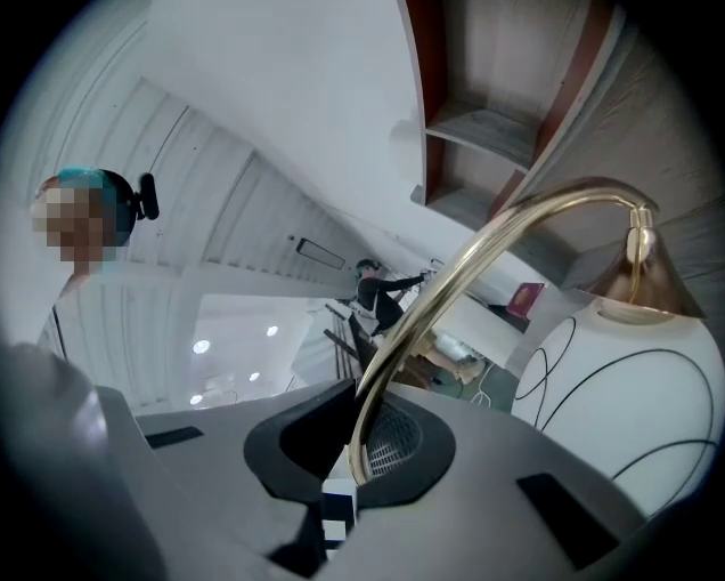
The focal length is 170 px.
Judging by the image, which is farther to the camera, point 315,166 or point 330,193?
point 330,193

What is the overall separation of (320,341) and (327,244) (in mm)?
2959

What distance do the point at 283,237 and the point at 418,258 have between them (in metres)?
1.721

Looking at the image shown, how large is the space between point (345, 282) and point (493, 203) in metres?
4.020

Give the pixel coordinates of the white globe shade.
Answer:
(636,386)

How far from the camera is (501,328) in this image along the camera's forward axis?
1.003 metres

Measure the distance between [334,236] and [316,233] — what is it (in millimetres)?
461

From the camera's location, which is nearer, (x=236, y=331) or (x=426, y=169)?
(x=426, y=169)

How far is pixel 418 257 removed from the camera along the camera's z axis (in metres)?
1.865

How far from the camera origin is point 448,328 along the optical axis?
3.717 ft

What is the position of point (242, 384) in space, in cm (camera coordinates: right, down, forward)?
(-301.1, 234.8, 347.9)

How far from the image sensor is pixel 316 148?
0.775 m

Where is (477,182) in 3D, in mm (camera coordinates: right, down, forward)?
(369, -348, 438)

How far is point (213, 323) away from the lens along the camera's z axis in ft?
8.127

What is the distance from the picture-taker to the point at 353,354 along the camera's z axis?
466.0 centimetres

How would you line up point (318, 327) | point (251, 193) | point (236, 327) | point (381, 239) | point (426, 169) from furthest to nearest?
point (318, 327) → point (236, 327) → point (381, 239) → point (251, 193) → point (426, 169)

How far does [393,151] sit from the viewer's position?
401 mm

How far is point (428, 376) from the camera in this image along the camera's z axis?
228.1 cm
